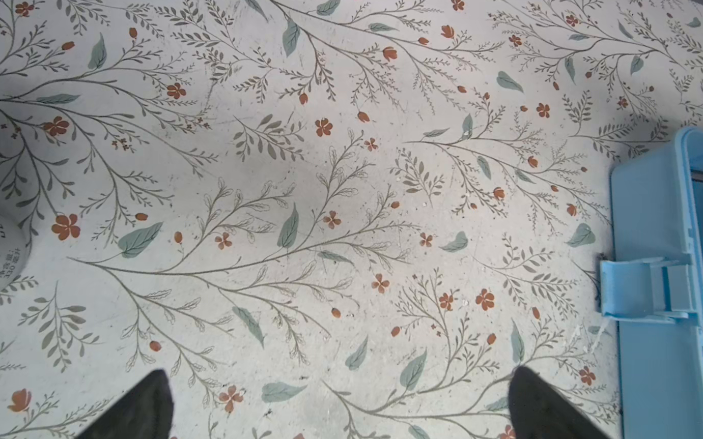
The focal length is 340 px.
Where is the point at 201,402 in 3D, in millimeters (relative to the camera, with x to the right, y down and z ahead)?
(-103, 116, 241)

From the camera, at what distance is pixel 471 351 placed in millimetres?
291

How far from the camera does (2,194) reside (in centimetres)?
23.7

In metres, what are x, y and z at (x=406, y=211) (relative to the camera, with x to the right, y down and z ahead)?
(0.048, -0.007, 0.304)

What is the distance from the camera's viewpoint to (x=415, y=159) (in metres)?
0.316

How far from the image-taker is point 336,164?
29.9 centimetres

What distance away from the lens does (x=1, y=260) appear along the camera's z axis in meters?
0.209

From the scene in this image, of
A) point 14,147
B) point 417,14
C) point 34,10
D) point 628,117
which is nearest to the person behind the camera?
point 14,147

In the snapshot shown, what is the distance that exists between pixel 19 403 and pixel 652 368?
1.486ft

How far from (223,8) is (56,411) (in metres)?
0.318

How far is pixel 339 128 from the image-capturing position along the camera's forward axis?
12.06 inches

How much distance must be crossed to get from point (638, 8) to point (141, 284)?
619 millimetres

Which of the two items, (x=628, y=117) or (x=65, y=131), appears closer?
(x=65, y=131)

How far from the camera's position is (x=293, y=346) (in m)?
0.261

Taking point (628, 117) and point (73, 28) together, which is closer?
point (73, 28)

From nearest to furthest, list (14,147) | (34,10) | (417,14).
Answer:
1. (14,147)
2. (34,10)
3. (417,14)

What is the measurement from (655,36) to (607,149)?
0.617 feet

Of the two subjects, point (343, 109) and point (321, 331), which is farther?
point (343, 109)

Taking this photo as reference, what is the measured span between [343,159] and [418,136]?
0.253 ft

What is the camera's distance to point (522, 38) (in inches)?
14.87

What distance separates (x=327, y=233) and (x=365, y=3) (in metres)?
0.229

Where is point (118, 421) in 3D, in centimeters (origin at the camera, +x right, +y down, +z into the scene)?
(-5.1, 4.1, 7.6)

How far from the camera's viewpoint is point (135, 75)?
0.275 metres
